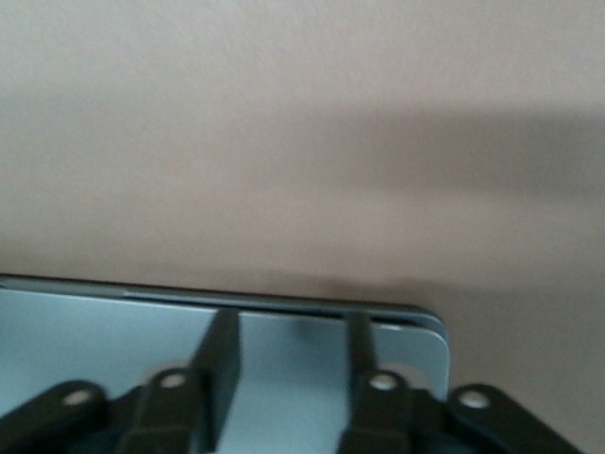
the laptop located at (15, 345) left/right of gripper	Left.
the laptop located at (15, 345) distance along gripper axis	1.9 in.
